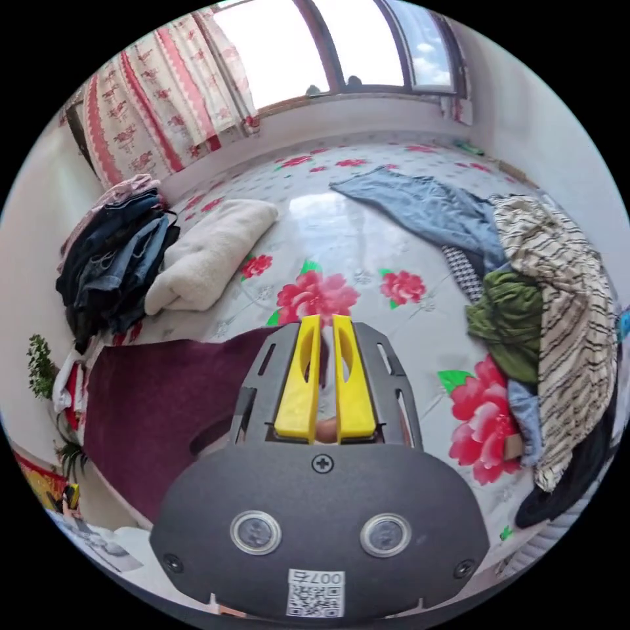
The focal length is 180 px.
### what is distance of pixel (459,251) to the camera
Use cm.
I'd estimate 32.2cm.

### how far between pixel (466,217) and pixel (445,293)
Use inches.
Around 9.8in.

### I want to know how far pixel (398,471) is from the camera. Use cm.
Approximately 4.0cm.

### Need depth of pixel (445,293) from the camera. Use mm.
It's roughly 308mm from the lens.

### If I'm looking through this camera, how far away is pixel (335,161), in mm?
It's about 790mm away.

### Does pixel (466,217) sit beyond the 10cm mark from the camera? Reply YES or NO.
YES.

